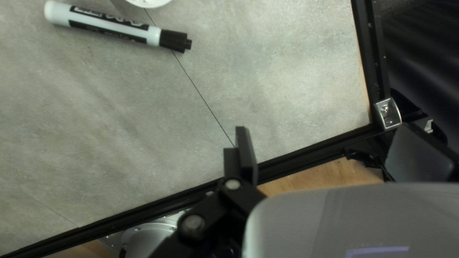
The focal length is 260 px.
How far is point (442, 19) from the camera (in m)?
0.357
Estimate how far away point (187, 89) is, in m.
0.262
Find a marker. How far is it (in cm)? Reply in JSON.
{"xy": [112, 26], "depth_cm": 20.7}
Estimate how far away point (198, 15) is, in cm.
22.3
